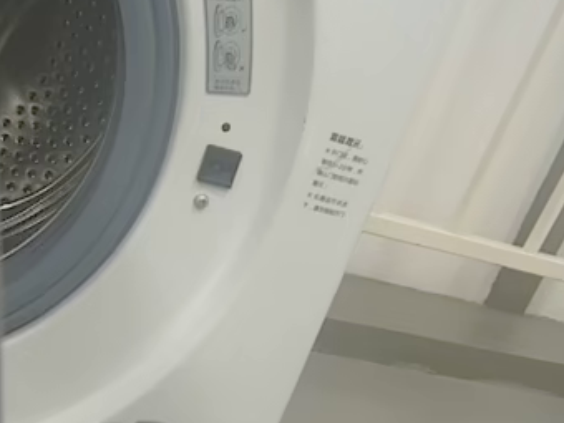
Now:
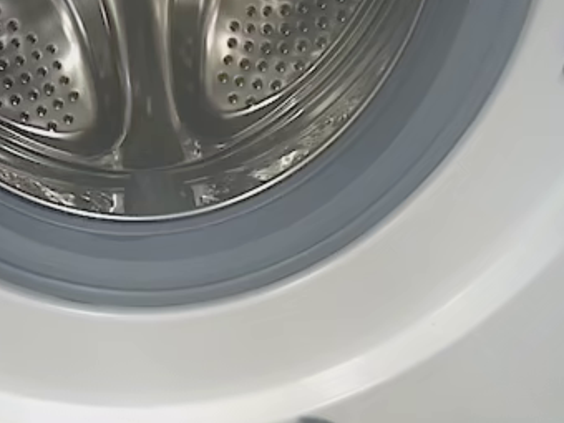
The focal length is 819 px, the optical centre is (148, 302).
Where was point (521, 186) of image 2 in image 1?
[166, 291]
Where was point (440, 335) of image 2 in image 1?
[100, 412]
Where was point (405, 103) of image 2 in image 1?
[73, 214]
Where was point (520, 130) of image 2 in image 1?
[162, 245]
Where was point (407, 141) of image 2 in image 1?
[72, 245]
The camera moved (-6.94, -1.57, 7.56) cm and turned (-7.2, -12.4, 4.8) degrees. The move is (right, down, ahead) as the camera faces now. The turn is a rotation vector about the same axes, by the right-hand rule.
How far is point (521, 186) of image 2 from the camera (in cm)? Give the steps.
In image 1: (166, 291)
Lens distortion: small
With the camera's turn undone = (166, 291) rotated by (7.2, 12.4, -4.8) degrees = (343, 176)
Shift in x = 343 - 521 = -178 px
Pixels from centre = 343 - 148 = 195 px
Depth = (focal length * move right - pixels from centre * move ahead) / shift = (819 * (-6.94) - 195 * 7.56) / (-178) = (-5683.86 - 1474.2) / (-178) = -7158.06 / (-178) = 40.2 cm
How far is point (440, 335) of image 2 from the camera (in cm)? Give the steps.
In image 1: (100, 412)
Lens distortion: small
With the camera's turn undone = (100, 412) rotated by (7.2, 12.4, -4.8) degrees = (283, 305)
Shift in x = 283 - 440 = -157 px
Pixels from centre = 283 - 148 = 135 px
Depth = (focal length * move right - pixels from centre * move ahead) / shift = (819 * (-6.94) - 135 * 7.56) / (-157) = (-5683.86 - 1020.6) / (-157) = -6704.46 / (-157) = 42.7 cm
